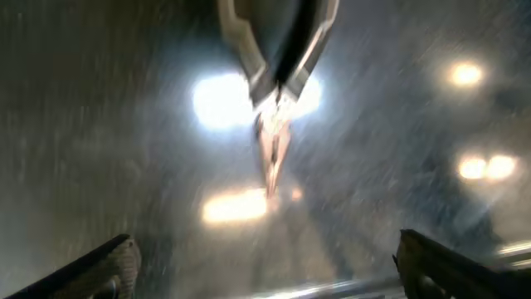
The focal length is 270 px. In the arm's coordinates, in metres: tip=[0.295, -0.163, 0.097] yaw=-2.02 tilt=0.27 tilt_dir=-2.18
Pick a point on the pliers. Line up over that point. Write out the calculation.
Pliers: at (278, 75)
Spot straight below the gripper: (232, 140)
Gap right in the image ≈ 0.030 m
Gap up in the image ≈ 0.039 m
Image right, in the arm's axes = (cos(yaw), sin(yaw)) = (cos(-2.02), sin(-2.02)) = (-0.434, -0.901)
Image up, in the arm's axes = (-sin(yaw), cos(yaw)) = (0.901, -0.434)
Move = gap right · image right + gap up · image up = 0.030 · (-0.434, -0.901) + 0.039 · (0.901, -0.434) = (0.022, -0.044) m
Goal = tip + move = (0.295, -0.163) + (0.022, -0.044) = (0.317, -0.207) m
Length of the move = √(0.022² + (-0.044)²) = 0.049 m
Lined up already (within 0.02 m)? 0.049 ≥ 0.02, so no
